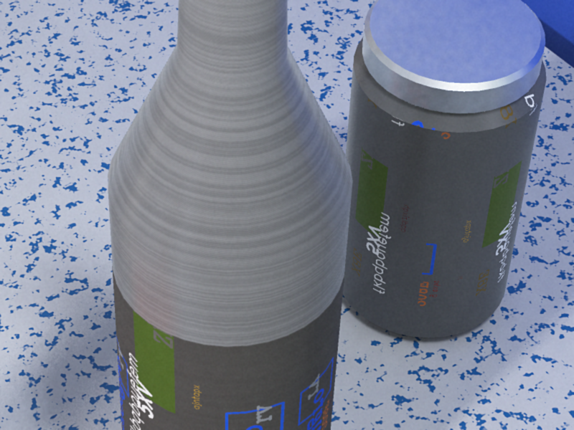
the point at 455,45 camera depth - 617 mm.
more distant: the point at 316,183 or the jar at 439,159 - The jar at 439,159.
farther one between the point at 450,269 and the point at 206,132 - The point at 450,269.
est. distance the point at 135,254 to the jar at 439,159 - 172 mm.
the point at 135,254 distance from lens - 489 mm.
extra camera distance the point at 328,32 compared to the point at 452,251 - 192 mm.
